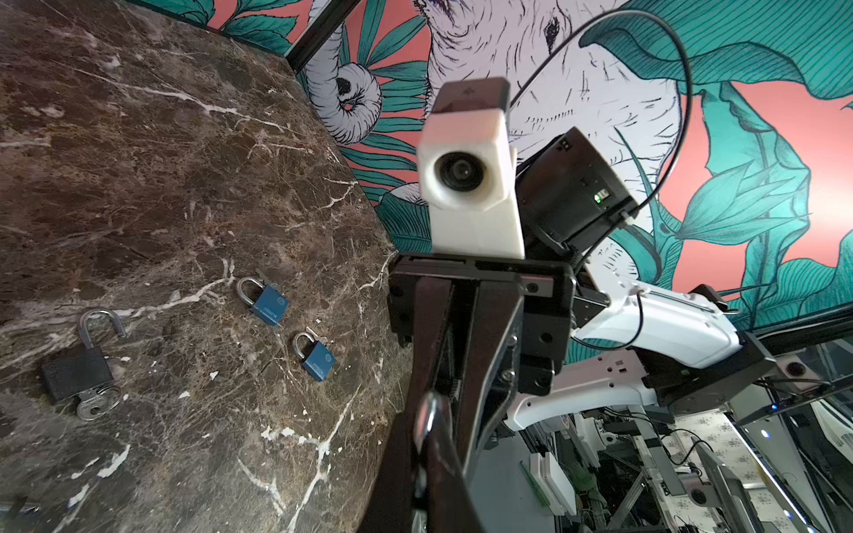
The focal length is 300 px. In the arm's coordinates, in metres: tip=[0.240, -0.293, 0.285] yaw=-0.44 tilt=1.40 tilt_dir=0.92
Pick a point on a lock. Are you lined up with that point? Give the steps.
Lock: pixel (78, 376)
Spot straight below the gripper: (110, 532)
Error right in the image ≈ -0.073 m
Error up in the image ≈ 0.075 m
Image right, in the arm's axes = (cos(yaw), sin(yaw)) = (cos(-0.44), sin(-0.44)) = (0.905, -0.426)
Image up, in the arm's axes = (-sin(yaw), cos(yaw)) = (0.426, 0.905)
Move = error right × image right + error up × image up = -0.073 × (0.905, -0.426) + 0.075 × (0.426, 0.905) = (-0.034, 0.099) m
Target = tip + move = (0.240, -0.293) + (-0.034, 0.099) = (0.206, -0.194) m
Distance to move = √((-0.034)² + 0.099²) = 0.105 m
Lined up (within 0.02 m)? 0.105 ≥ 0.02, so no
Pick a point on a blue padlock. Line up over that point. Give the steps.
Blue padlock: pixel (271, 304)
Spot straight below the gripper: (110, 532)
Error right in the image ≈ 0.034 m
Error up in the image ≈ 0.203 m
Image right, in the arm's axes = (cos(yaw), sin(yaw)) = (cos(-0.44), sin(-0.44)) = (0.905, -0.426)
Image up, in the arm's axes = (-sin(yaw), cos(yaw)) = (0.426, 0.905)
Move = error right × image right + error up × image up = 0.034 × (0.905, -0.426) + 0.203 × (0.426, 0.905) = (0.117, 0.169) m
Target = tip + move = (0.240, -0.293) + (0.117, 0.169) = (0.357, -0.124) m
Distance to move = √(0.117² + 0.169²) = 0.206 m
Lined up already (within 0.02 m)? 0.206 ≥ 0.02, so no
